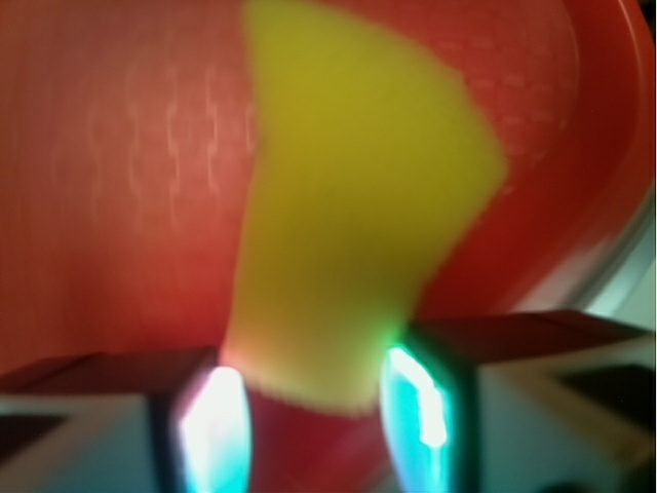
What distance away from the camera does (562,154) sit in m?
0.077

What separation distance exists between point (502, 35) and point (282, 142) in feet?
0.200

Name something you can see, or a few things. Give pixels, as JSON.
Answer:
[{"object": "sponge", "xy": [349, 226]}]

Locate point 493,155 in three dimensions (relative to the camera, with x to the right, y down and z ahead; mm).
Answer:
(44, -23, 80)

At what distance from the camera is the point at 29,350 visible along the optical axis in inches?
2.95

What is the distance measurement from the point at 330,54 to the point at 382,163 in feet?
0.086

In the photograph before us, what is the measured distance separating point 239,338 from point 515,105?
88 mm

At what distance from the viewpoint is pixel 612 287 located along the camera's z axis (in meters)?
0.078

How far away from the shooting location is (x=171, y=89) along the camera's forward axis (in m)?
0.073

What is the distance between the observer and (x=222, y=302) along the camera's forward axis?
0.260 feet

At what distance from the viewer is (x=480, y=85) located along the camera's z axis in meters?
0.079

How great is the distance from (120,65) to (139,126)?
0.014 m

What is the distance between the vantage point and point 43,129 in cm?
7.0

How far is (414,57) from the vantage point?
0.249 feet

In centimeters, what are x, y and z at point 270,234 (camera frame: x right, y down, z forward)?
(-0.9, -0.4, 7.8)
